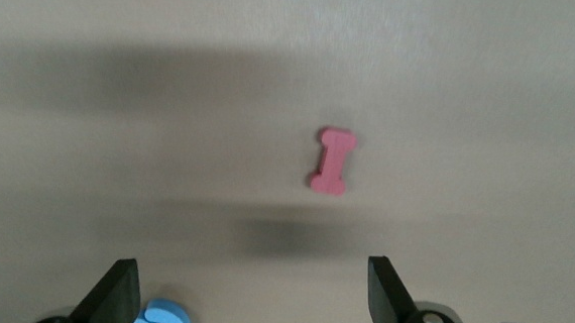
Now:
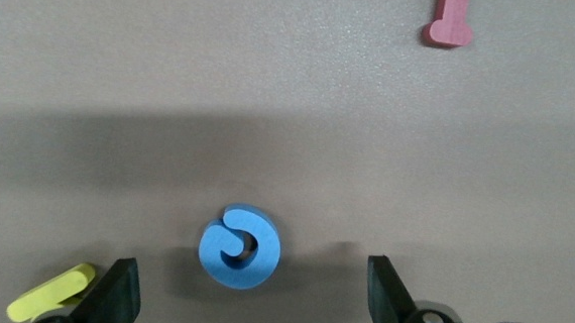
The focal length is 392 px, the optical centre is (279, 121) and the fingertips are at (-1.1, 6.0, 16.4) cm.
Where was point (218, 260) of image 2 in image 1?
out of view
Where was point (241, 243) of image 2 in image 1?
out of view
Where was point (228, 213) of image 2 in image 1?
[149, 310]
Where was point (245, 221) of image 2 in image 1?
[162, 317]
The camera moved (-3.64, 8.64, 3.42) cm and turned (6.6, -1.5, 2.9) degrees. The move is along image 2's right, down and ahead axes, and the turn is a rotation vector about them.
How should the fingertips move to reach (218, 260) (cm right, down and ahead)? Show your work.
Same point in image 1: out of view, so can't triangulate
Depth by eye ≈ 15.4 cm
Right of the camera = (x − centre x) × depth ÷ focal length = (218 − 279) × 15.4 ÷ 392 = -2.4 cm
Down from the camera = (y − centre y) × depth ÷ focal length = (260 − 121) × 15.4 ÷ 392 = 5.5 cm
From the fingertips = (right, down, depth) − fingertips = (-2.4, 5.5, 15.4) − (-1.1, 6.0, 16.4) = (-1.3, -0.5, -1.0) cm
Between the fingers? yes
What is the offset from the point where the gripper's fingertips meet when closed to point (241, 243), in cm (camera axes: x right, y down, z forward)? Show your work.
Same point in image 1: out of view, so can't triangulate
Depth by eye ≈ 15.5 cm
Right of the camera = (x − centre x) × depth ÷ focal length = (241 − 279) × 15.5 ÷ 392 = -1.5 cm
Down from the camera = (y − centre y) × depth ÷ focal length = (243 − 121) × 15.5 ÷ 392 = 4.8 cm
From the fingertips = (right, down, depth) − fingertips = (-1.5, 4.8, 15.5) − (-1.1, 6.0, 16.4) = (-0.4, -1.2, -0.9) cm
Between the fingers? maybe
